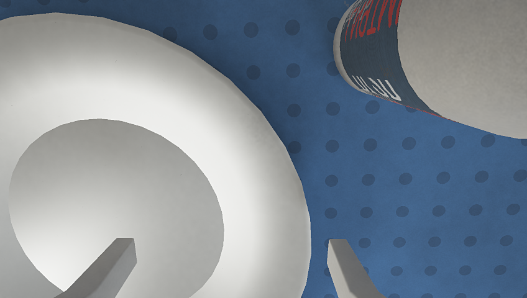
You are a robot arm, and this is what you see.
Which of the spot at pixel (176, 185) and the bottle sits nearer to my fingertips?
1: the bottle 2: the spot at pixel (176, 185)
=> 2
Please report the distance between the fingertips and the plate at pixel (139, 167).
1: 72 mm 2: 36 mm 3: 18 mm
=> 1
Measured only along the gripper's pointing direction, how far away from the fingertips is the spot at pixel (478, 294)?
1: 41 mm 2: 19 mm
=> 1
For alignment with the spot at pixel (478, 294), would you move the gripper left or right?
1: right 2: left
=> 1
